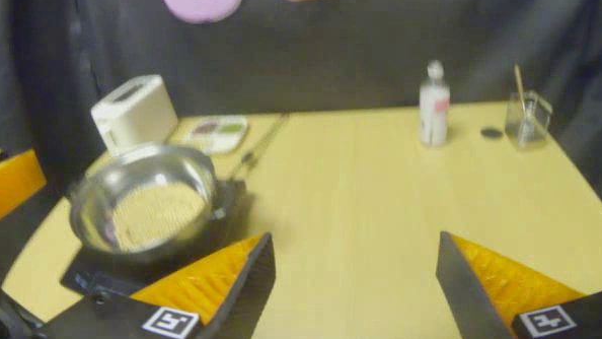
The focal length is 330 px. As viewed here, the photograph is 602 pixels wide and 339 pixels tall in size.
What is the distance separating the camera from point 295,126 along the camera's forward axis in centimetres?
80.9

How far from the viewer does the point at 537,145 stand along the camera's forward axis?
56.1 centimetres

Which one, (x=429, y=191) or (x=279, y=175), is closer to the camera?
(x=429, y=191)

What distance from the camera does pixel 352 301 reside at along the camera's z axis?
41.0 centimetres

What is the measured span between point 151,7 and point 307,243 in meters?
0.708

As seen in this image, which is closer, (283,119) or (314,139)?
(314,139)

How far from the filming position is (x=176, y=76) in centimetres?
80.6

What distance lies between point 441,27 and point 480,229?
1.661ft

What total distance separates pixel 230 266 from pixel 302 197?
0.473 m

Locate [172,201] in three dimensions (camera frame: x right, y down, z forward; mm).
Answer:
(-221, 70, 533)

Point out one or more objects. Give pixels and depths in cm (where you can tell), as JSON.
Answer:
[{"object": "bottle", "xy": [433, 104], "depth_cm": 58.1}, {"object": "yellow table", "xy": [376, 244], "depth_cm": 48.6}, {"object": "cooktop", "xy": [97, 275]}, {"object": "pot", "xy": [145, 209], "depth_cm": 52.1}, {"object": "stick", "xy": [520, 84]}]

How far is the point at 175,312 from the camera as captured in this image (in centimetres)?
8.6

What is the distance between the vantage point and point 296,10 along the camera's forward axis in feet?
2.110

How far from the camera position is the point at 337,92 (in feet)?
2.602

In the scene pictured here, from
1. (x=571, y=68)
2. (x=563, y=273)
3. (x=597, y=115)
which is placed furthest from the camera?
(x=597, y=115)

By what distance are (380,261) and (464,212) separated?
174 mm

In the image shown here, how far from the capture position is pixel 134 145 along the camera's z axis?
2.302 feet

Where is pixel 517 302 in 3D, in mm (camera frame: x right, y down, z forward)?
(66, 55, 82)
